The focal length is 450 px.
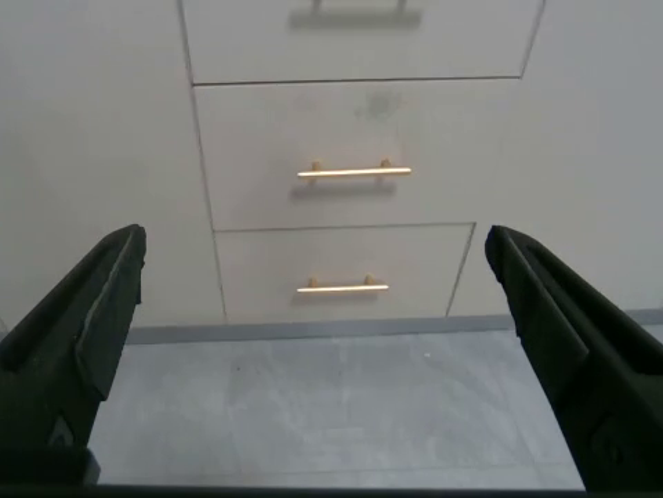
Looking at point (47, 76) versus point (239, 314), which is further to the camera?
point (239, 314)

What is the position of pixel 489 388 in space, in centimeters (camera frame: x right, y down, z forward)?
(29.0, 25.8, 87.2)

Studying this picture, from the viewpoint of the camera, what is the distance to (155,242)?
66.6 cm

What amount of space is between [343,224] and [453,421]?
40.7 centimetres

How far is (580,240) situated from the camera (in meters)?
0.785

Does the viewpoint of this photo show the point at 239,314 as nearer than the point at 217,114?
No

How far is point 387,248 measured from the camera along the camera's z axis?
724 mm

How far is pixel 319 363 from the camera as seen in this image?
0.872m

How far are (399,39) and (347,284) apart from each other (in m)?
0.383

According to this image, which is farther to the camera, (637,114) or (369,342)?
(369,342)

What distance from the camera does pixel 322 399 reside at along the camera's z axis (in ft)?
2.664

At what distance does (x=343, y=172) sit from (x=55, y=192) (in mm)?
398

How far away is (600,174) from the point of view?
0.702 m

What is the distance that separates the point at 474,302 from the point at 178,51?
0.634 meters

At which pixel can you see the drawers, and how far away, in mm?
(357, 140), 600 mm

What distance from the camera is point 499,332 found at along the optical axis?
0.984m

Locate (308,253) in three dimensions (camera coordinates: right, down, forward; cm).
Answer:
(-3.8, 0.7, 71.0)

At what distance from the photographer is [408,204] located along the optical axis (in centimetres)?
67.5
